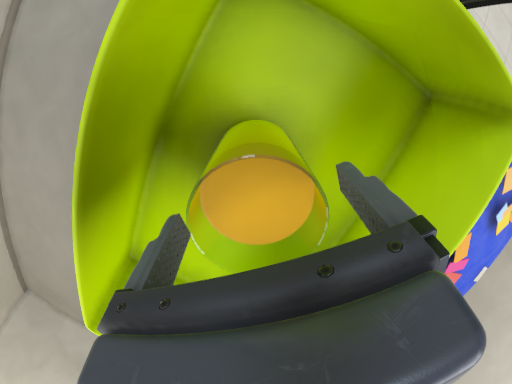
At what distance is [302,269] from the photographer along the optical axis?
61 millimetres

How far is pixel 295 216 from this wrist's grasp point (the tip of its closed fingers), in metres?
0.04

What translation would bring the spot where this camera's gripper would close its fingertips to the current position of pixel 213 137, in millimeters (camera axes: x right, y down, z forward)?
(-48, -66, 91)

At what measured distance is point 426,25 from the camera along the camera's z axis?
10.7 centimetres

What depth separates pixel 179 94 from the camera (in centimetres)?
22.5

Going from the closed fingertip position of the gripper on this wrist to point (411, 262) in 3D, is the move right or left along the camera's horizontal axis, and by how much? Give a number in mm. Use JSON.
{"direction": "right", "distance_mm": 38}

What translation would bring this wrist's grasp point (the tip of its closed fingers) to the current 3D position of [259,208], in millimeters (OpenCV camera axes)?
(1, 6, 22)

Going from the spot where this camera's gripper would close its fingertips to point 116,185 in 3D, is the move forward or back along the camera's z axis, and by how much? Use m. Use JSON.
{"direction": "forward", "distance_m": 0.022}

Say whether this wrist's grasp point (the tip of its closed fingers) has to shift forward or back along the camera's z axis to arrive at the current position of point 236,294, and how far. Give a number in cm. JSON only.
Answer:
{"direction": "back", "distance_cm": 9.5}

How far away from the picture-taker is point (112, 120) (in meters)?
0.12

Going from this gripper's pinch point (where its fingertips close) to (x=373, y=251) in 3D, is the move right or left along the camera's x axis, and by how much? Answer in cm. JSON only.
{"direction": "right", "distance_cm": 3.1}

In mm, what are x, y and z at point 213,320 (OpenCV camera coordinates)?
(-11, 34, 55)

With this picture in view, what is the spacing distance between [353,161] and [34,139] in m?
1.60

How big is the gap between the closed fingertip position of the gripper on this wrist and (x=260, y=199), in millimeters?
19

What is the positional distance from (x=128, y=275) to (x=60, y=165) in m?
1.20

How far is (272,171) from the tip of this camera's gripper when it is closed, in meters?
0.03

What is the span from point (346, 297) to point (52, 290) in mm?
2693

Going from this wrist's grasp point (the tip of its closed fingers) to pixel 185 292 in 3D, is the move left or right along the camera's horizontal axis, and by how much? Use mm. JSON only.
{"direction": "left", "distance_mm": 24}

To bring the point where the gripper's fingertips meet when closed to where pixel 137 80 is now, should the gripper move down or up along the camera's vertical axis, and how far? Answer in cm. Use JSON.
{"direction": "up", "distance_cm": 8.2}

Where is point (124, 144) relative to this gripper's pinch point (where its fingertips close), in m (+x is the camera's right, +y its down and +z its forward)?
(-0.105, -0.044, 0.005)
